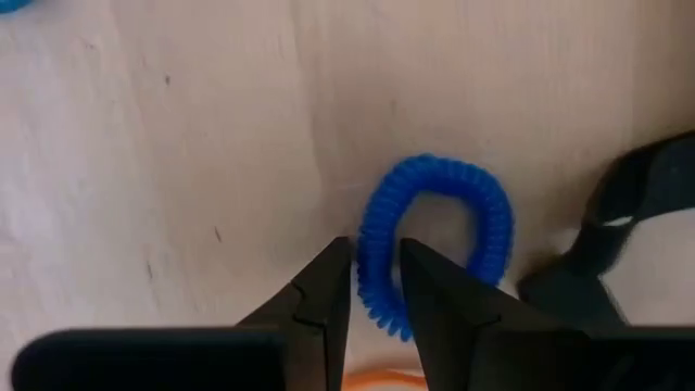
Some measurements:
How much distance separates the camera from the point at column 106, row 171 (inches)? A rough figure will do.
Somewhere near 4 in.
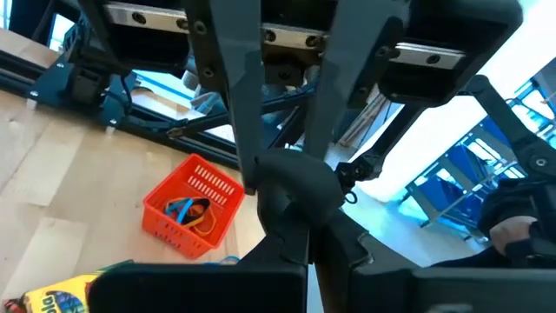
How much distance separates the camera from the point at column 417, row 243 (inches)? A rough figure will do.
Somewhere near 115 in.
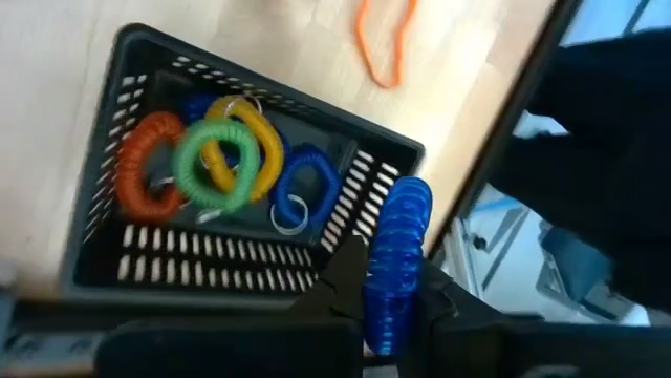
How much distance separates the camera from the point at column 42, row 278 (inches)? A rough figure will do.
Somewhere near 7 in.
